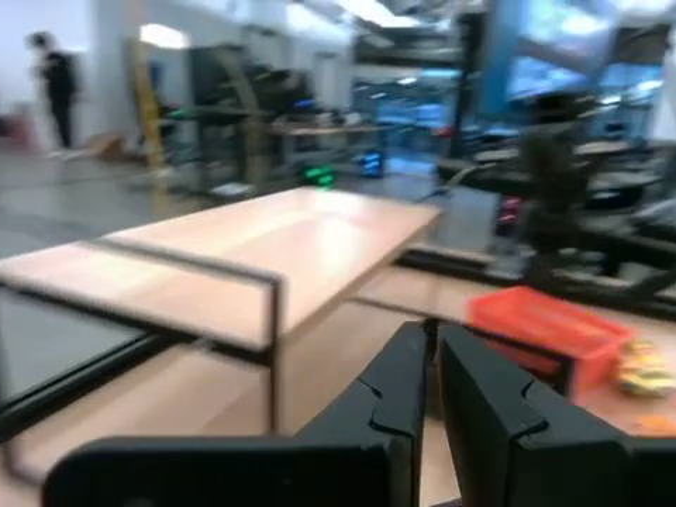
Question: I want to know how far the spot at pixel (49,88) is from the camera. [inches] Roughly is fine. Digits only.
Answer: 181

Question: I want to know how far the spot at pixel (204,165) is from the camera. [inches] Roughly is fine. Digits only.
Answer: 166

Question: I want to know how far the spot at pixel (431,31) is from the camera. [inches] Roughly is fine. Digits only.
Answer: 166

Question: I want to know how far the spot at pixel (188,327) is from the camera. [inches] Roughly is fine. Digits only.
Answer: 9

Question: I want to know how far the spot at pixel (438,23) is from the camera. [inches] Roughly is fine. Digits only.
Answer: 165

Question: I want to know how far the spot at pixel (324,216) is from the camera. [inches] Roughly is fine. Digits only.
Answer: 19

